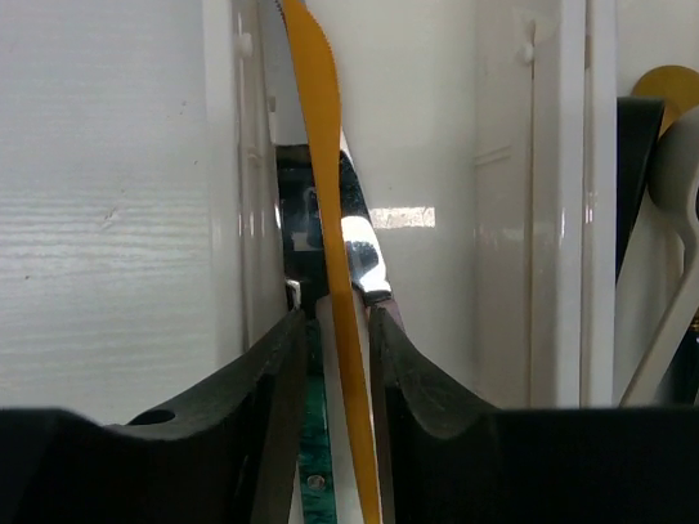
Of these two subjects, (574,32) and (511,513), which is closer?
(511,513)

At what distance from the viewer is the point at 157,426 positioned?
6.7cm

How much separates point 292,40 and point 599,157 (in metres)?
0.103

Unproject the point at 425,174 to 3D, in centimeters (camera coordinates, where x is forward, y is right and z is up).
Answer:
(18.4, 2.8, 3.2)

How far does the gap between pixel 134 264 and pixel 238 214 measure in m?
0.075

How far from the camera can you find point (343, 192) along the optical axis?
0.176m

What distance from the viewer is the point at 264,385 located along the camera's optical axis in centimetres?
9.1

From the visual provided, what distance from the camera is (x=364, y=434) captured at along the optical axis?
0.182 meters

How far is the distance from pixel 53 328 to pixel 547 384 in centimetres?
16.3

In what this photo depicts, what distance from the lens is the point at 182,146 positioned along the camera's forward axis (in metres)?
0.179

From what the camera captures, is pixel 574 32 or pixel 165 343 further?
pixel 165 343

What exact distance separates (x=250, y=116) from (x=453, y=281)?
96 mm

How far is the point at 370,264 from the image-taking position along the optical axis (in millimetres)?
180

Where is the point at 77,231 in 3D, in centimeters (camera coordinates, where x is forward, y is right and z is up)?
(17.7, -9.4, 1.1)

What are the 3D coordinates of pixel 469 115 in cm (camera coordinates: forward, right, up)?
(18.5, 4.4, 5.4)

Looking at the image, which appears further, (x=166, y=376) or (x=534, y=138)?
(x=166, y=376)

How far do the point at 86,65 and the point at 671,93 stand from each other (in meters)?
0.213

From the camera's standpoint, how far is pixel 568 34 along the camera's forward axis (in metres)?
0.129

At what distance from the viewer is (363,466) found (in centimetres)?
18.4

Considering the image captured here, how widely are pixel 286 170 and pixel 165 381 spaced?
0.088m

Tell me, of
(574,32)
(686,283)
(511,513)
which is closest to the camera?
(511,513)

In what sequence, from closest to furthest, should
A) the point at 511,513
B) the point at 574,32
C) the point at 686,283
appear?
the point at 511,513, the point at 574,32, the point at 686,283

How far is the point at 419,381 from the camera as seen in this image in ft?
0.299
